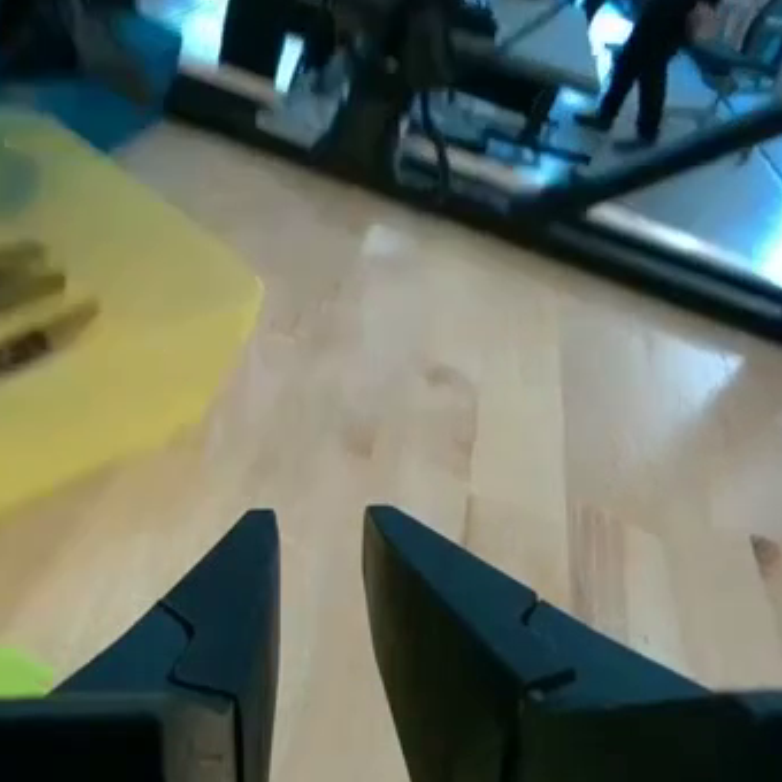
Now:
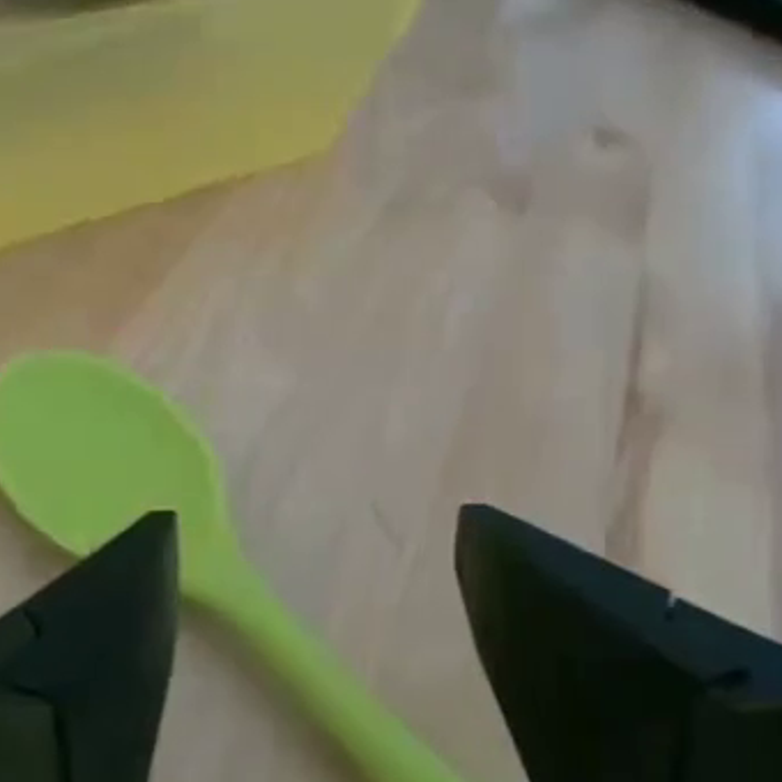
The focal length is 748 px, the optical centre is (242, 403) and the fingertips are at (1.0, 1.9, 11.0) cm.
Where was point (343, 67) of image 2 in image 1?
[202, 364]
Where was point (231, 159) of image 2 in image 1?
[111, 447]
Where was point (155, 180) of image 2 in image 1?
[49, 471]
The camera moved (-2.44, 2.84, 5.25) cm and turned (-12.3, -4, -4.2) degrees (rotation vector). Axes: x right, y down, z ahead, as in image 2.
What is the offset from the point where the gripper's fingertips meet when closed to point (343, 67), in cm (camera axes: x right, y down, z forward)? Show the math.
Match in image 1: (202, 364)
Lens distortion: small
With the camera's turn undone = (202, 364) rotated by (12.3, 4, 4.2) degrees = (263, 198)
Shift in y = 198 - 67 = 131 px
Pixels from centre = 198 - 403 = -205 px
Depth = (focal length · move down - pixels from centre · move ahead) / shift = (748 · 2.84 - (-205) · 5.25) / 131 = (2124.32 - (-1076.25)) / 131 = 3200.57 / 131 = 24.4 cm
Right of the camera = (x - centre x) · depth / focal length = (343 - 242) · 24.4 / 748 = 3.3 cm
Down from the camera = (y - centre y) · depth / focal length = (67 - 403) · 24.4 / 748 = -11.0 cm
From the fingertips = (right, down, depth) - fingertips = (3.3, -11.0, 24.4) - (1.0, 1.9, 11.0) = (2.3, -12.9, 13.4) cm
If I closed now, would that point be between the fingertips? no
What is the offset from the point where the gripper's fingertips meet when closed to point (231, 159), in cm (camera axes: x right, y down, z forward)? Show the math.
Match in image 1: (111, 447)
Lens distortion: small
With the camera's turn undone = (111, 447) rotated by (12.3, 4, 4.2) degrees = (166, 278)
Shift in y = 278 - 159 = 119 px
Pixels from centre = 278 - 403 = -125 px
Depth = (focal length · move down - pixels from centre · move ahead) / shift = (748 · 2.84 - (-125) · 5.25) / 119 = (2124.32 - (-656.25)) / 119 = 2780.57 / 119 = 23.4 cm
Right of the camera = (x - centre x) · depth / focal length = (231 - 242) · 23.4 / 748 = -0.3 cm
Down from the camera = (y - centre y) · depth / focal length = (159 - 403) · 23.4 / 748 = -7.6 cm
From the fingertips = (right, down, depth) - fingertips = (-0.3, -7.6, 23.4) - (1.0, 1.9, 11.0) = (-1.3, -9.5, 12.4) cm
If I closed now, would that point be between the fingertips? no
